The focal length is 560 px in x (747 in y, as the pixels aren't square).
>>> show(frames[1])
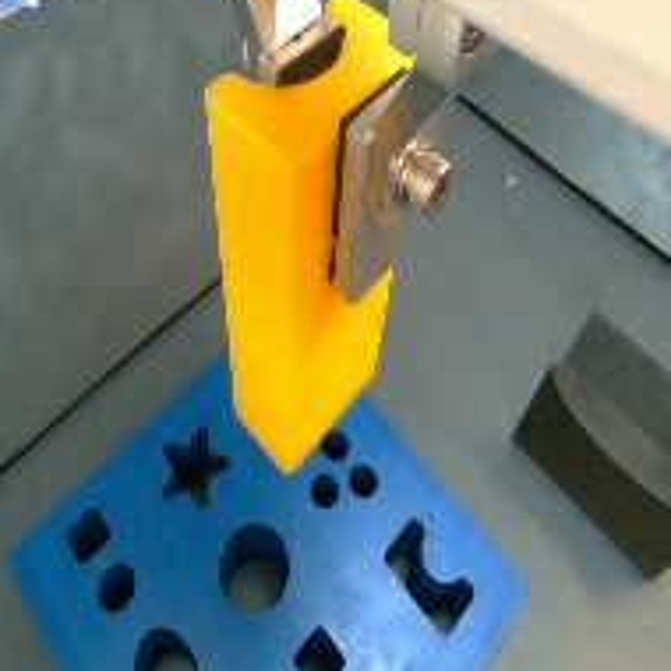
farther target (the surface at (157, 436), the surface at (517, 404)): the surface at (517, 404)
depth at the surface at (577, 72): 6.9 centimeters
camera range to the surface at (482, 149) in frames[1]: 60.6 centimeters
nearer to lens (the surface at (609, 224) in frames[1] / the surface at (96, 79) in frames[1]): the surface at (96, 79) in frames[1]
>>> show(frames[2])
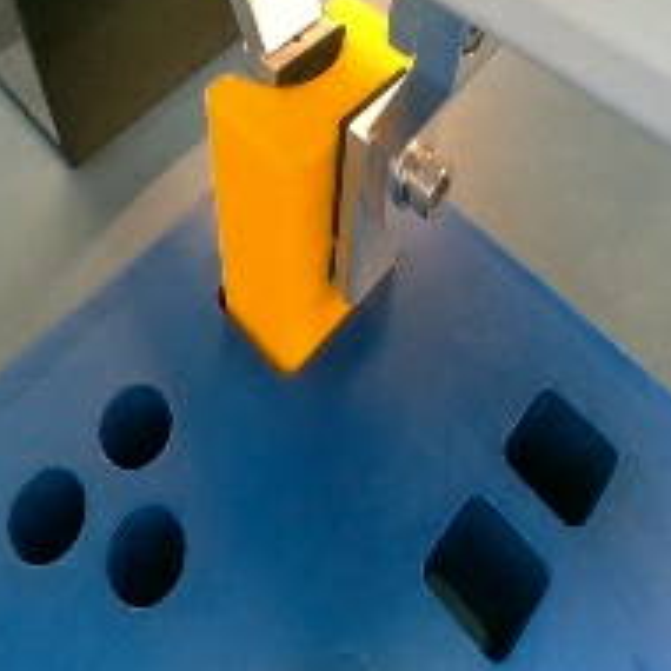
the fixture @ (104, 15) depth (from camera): 22.4 centimeters
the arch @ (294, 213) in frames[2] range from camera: 12.2 centimeters
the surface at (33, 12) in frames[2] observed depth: 20.2 centimeters
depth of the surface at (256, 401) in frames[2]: 14.6 centimeters
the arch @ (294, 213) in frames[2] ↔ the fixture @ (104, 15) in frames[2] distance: 15.6 centimeters
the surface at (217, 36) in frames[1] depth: 46.3 centimeters
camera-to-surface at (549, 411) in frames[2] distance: 15.8 centimeters
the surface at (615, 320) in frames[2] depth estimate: 23.1 centimeters
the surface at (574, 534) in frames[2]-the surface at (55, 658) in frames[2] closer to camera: the surface at (55, 658) in frames[2]
